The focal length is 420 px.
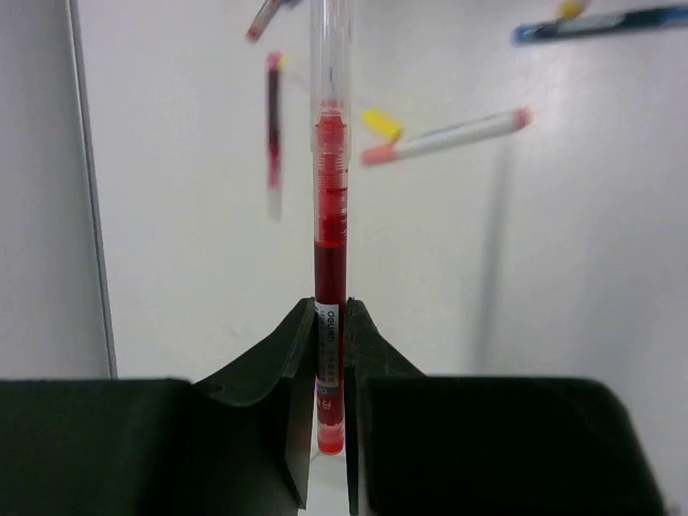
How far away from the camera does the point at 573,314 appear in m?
0.284

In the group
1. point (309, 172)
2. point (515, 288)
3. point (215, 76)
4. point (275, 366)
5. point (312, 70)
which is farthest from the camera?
point (215, 76)

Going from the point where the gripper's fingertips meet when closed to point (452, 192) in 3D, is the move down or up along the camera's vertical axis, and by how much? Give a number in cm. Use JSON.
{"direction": "up", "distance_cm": 6.7}

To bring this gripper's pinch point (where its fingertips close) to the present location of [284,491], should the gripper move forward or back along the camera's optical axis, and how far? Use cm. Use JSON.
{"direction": "back", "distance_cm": 7.2}

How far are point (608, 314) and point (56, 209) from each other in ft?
2.007

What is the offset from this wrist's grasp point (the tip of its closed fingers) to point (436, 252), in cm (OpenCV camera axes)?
(7.5, -2.3, 17.3)

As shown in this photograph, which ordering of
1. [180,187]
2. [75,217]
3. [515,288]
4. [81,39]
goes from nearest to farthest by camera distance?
1. [515,288]
2. [180,187]
3. [81,39]
4. [75,217]

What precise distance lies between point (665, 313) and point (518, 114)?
15.6cm

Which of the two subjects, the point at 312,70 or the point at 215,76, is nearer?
the point at 312,70

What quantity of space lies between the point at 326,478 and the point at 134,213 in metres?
0.360

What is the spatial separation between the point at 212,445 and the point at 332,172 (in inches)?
3.17

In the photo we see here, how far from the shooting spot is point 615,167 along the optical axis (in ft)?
0.846

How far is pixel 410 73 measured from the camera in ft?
1.009

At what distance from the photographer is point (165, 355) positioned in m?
0.508

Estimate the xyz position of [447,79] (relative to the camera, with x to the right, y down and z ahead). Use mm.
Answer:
(70, -127, 296)

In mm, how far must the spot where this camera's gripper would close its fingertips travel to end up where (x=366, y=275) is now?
208

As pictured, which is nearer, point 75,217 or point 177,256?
point 177,256

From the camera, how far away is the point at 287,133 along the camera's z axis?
1.205ft

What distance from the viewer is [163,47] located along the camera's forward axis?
42.0 centimetres

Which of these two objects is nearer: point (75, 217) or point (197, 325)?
point (197, 325)

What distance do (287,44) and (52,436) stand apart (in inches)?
14.75

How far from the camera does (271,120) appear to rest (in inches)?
14.64

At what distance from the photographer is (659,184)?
0.249 metres

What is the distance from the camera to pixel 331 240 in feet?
0.392

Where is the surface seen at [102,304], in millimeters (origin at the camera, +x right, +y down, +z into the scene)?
(-340, 64, 579)

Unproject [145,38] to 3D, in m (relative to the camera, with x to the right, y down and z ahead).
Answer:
(-0.209, -0.227, 0.430)

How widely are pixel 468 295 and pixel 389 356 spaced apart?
0.782ft
